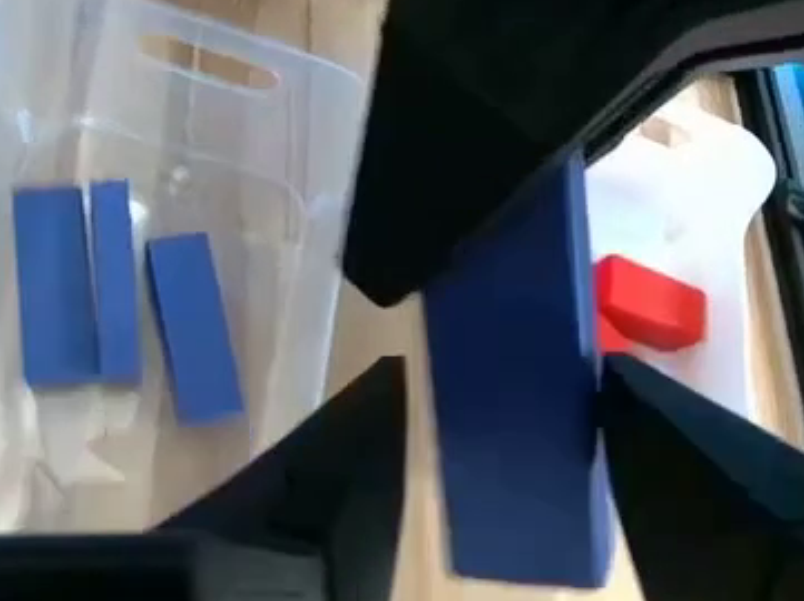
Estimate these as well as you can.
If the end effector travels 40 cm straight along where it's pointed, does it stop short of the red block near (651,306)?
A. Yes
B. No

B.

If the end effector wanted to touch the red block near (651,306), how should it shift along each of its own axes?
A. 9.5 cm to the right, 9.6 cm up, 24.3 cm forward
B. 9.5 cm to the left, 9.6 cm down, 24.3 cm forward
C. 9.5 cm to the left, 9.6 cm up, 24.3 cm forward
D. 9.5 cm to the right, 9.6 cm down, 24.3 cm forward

D.

